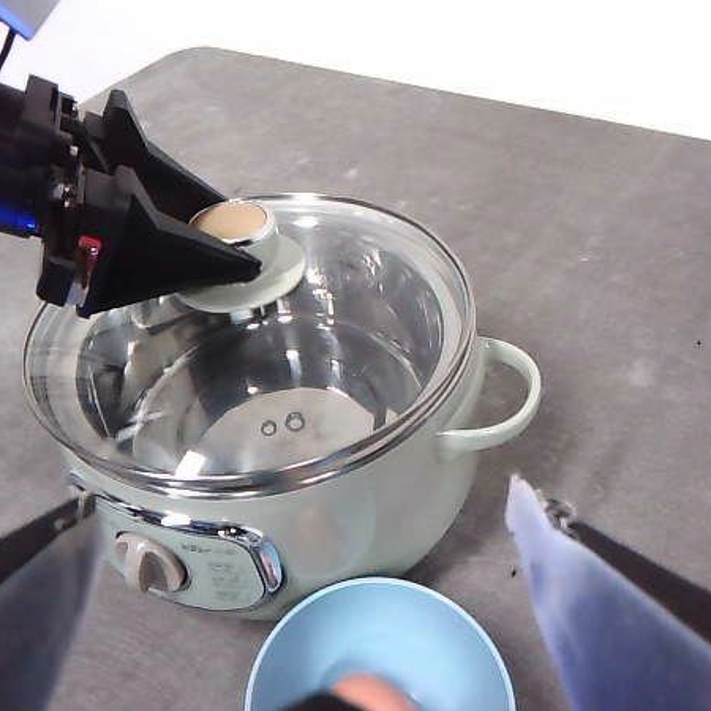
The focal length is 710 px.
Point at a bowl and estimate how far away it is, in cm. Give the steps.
Position in the image: (300, 659)
Opposite edges: (253, 665), (504, 665)
Apparent span = 504 - 253 = 251 px
Actual span: about 11.7 cm
Distance from the camera = focal length * actual span / apparent span = 710 * 11.7 / 251 = 33.1 cm
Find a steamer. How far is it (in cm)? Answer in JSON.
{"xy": [397, 503], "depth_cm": 34.3}
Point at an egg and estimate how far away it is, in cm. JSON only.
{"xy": [383, 703], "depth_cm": 33.3}
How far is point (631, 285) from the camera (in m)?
0.570
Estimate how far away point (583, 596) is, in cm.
10.7
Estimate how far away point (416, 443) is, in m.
0.328
